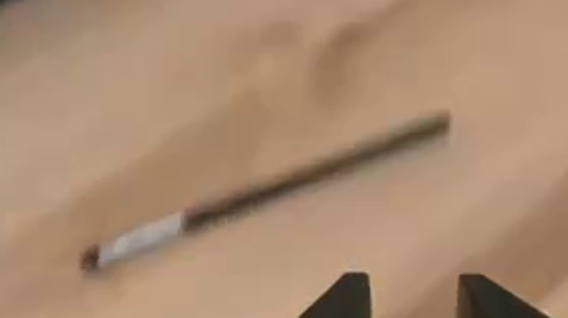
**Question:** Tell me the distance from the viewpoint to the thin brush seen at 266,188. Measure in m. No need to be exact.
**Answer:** 0.23

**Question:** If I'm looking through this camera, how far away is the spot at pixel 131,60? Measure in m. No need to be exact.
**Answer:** 0.26

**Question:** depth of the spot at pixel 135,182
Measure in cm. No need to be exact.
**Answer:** 24

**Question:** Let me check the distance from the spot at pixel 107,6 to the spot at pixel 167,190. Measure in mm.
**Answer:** 87

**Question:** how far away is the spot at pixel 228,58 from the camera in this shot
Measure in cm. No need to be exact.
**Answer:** 26

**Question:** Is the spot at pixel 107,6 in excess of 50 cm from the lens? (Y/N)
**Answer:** N

